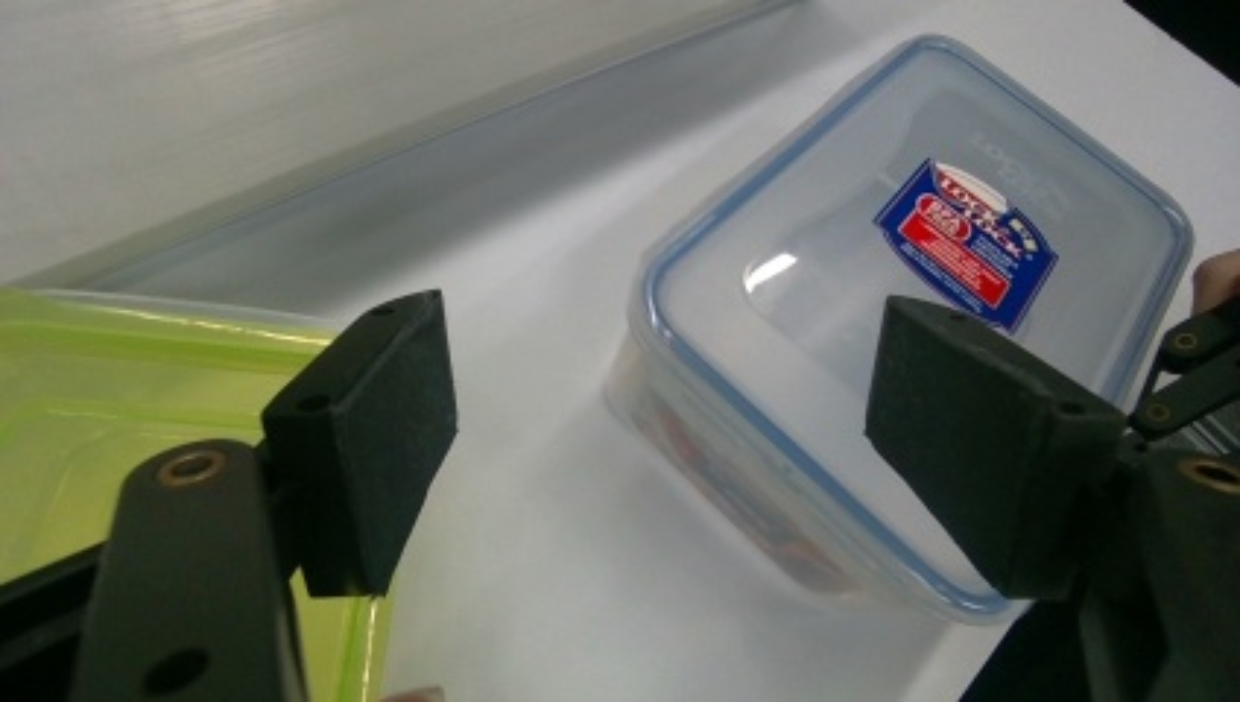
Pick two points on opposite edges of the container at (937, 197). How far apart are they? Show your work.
True span: about 19.1 cm
Edges: (752, 540), (1064, 119)
Span in the image = sqrt((1064 - 752)^2 + (540 - 119)^2) = 524 px
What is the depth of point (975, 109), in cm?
22.4
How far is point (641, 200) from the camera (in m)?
0.261
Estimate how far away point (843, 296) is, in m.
0.171
